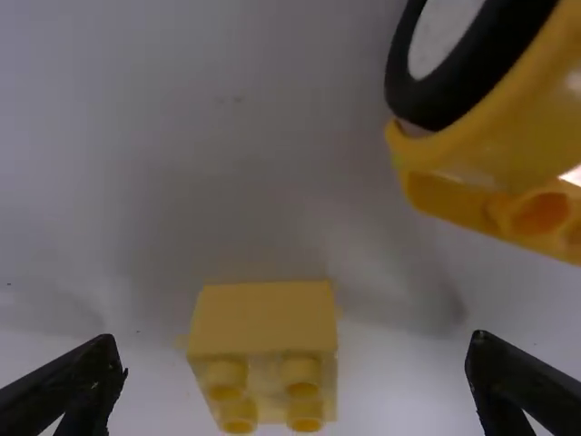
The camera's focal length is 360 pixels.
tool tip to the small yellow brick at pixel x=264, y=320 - 2 cm
